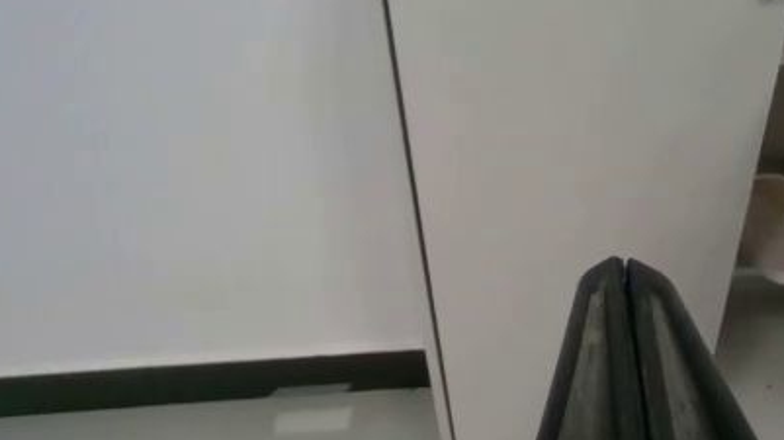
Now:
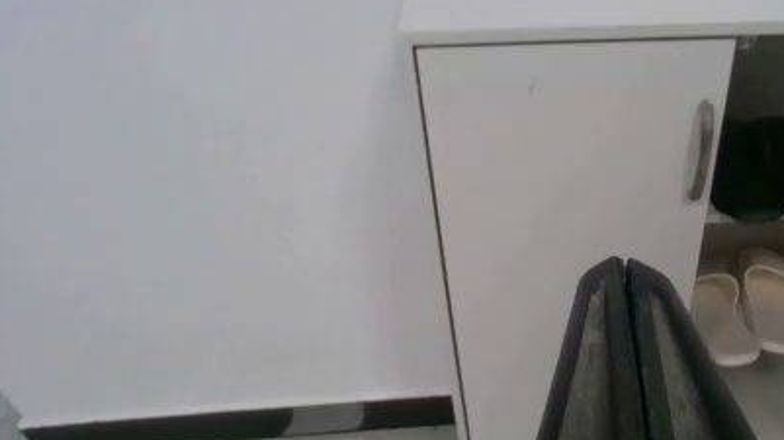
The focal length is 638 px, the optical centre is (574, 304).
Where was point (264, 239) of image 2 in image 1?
[192, 132]
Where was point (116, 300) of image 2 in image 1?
[5, 212]
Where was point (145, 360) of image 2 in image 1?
[51, 297]
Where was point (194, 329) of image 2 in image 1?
[110, 256]
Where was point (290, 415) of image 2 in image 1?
[236, 373]
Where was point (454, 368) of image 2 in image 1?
[422, 267]
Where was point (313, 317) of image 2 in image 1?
[260, 243]
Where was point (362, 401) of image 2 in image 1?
[323, 356]
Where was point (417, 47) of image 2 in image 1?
out of view
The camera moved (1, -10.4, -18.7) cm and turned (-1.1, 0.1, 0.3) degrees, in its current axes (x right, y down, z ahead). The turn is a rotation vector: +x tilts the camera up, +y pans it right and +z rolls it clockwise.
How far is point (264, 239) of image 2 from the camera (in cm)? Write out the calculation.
Match in image 1: (192, 132)
Lens distortion: small
Without the rotation = (192, 132) rotated by (1.1, -0.1, -0.3) degrees = (187, 121)
Disparity in y = 121 - 239 = -118 px
Pixels from centre = 121 - 304 = -183 px
Depth = (focal length × move down - pixels from centre × move ahead) / disparity = (638 × (-10.4) - (-183) × (-18.7)) / (-118) = (-6635.2 - 3422.1) / (-118) = -10057.3 / (-118) = 85.2 cm
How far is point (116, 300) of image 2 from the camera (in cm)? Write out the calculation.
Match in image 1: (5, 212)
Lens distortion: too large to triangulate
Depth ≈ 86.9 cm
